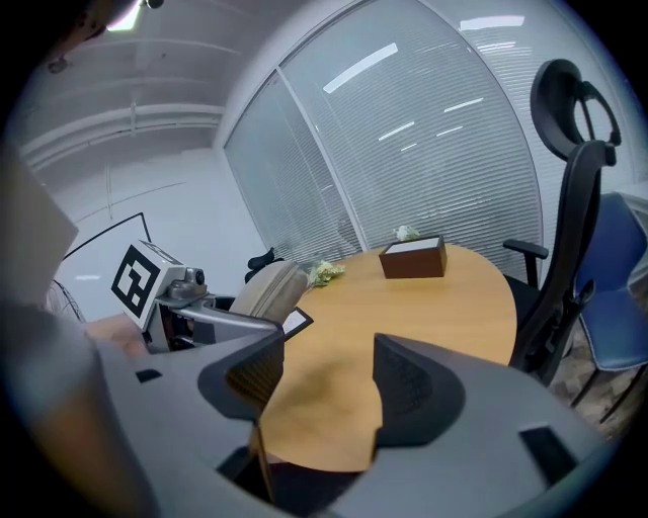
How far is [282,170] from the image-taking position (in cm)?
110.8

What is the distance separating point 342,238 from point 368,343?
2.816ft

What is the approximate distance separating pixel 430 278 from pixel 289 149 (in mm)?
1227

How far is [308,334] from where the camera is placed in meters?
0.410

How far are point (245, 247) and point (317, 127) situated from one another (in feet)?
4.283

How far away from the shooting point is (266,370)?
71 mm

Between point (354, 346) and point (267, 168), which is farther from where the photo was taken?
point (267, 168)

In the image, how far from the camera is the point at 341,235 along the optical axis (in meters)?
1.079

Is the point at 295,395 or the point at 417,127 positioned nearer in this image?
the point at 295,395

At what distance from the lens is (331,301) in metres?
0.538

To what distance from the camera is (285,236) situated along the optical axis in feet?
4.600

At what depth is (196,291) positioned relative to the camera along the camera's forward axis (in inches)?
5.74

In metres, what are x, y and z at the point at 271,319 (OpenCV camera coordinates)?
(-0.054, 0.059, 0.141)

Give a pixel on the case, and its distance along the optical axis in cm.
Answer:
(267, 288), 14.5 cm

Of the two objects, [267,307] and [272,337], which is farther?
[267,307]

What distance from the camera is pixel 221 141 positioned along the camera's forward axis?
1.322 meters

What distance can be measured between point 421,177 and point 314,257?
97.5 centimetres

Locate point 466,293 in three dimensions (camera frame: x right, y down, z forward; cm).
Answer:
(32.5, 8.1, 27.9)
